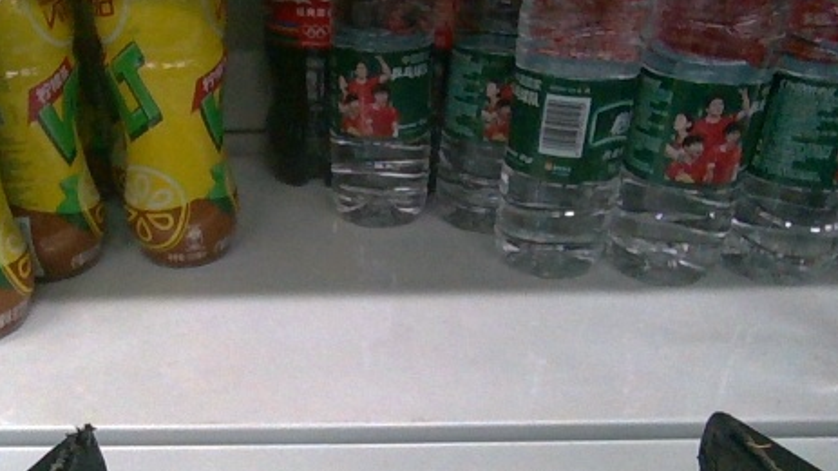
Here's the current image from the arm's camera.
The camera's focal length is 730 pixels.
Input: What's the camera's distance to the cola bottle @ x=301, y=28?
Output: It's roughly 18.6 inches from the lens.
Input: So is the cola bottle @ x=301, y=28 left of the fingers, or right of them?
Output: For the cola bottle @ x=301, y=28, it's left.
